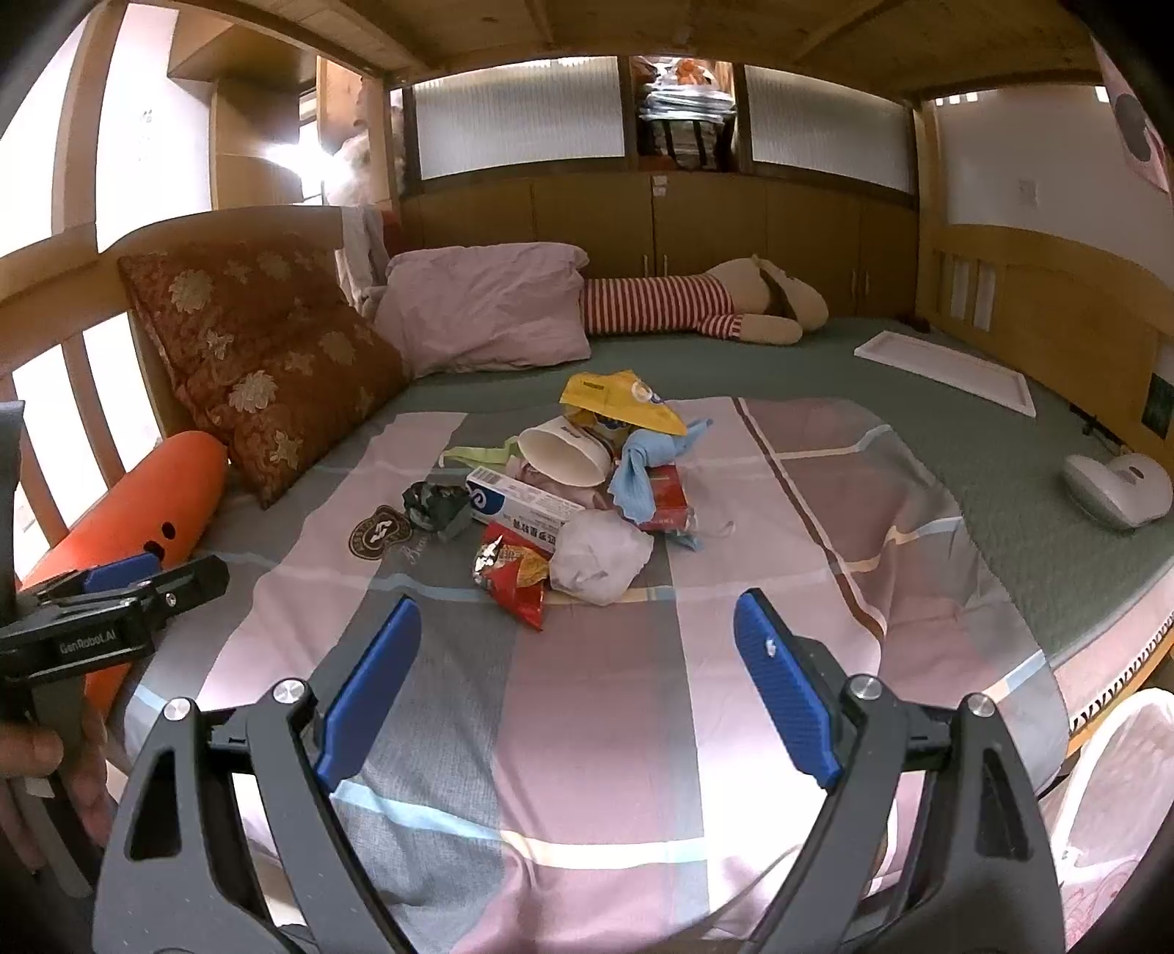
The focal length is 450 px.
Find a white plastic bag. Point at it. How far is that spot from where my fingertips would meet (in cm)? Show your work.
Where the fingertips would meet: pixel (585, 602), depth ≈ 12.9 cm
White plastic bag: pixel (601, 551), depth ≈ 33.1 cm
Forward = object depth − fingertip depth = 33.1 − 12.9 = 20.2 cm
Right of the fingertips ≈ 1.4 cm
Down from the fingertips ≈ 1.8 cm
Distance = √(forward² + right² + down²) = √(20.2² + 1.4² + 1.8²) = 20.3 cm
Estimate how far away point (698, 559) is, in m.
0.39
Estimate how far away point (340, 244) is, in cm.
94.8
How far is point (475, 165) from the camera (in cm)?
123.0
